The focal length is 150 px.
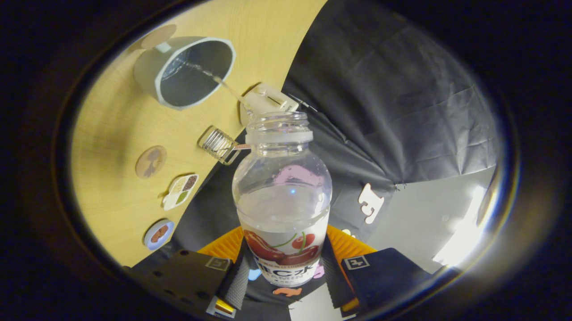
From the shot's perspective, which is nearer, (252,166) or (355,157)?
(252,166)

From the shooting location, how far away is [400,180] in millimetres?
1142

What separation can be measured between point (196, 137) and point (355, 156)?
3.511 ft

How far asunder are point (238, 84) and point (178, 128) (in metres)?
0.21

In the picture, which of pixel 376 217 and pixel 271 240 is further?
pixel 376 217

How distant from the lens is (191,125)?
0.967ft

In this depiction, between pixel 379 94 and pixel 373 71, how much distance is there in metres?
0.17

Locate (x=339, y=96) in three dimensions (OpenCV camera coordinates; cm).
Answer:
(31.8, -51.2, 79.4)

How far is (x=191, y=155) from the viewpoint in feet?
1.30

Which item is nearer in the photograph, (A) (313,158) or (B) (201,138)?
(A) (313,158)

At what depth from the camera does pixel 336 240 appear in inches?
3.99

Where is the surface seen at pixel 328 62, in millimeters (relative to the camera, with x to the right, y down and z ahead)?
(222, -684, 609)

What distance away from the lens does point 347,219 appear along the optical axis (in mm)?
972

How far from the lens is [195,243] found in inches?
23.99

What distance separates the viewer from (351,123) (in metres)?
0.94

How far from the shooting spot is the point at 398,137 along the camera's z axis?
2.673 feet

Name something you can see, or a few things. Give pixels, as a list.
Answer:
- tabletop [116, 120]

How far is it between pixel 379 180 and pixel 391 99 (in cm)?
81.9
